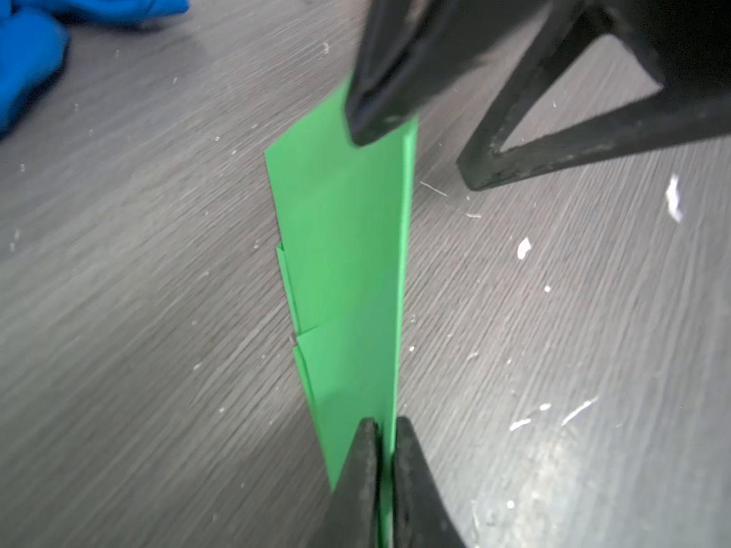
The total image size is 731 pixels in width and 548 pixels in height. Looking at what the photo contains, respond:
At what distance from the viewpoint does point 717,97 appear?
6.6cm

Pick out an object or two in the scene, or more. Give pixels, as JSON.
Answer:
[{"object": "paper plane", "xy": [349, 265]}]

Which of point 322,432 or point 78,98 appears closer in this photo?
point 322,432

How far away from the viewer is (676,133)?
0.07 m

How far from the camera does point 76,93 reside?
18.6 centimetres

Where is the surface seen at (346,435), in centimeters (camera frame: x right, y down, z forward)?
(-0.6, 5.2, 10.8)

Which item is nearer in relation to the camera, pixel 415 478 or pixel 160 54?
pixel 415 478

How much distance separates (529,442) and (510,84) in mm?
126

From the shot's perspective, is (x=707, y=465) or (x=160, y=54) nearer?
(x=707, y=465)

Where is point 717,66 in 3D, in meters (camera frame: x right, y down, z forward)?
(0.083, -0.046, 0.066)

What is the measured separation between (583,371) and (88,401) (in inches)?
7.76

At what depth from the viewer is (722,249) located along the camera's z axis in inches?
6.34

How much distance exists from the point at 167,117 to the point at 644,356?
275 mm

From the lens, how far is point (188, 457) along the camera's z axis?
0.11 metres

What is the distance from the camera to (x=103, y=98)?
0.608 feet

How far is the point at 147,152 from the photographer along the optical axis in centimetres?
17.0

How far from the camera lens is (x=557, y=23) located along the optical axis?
0.09 metres

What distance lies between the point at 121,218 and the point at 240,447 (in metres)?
0.12
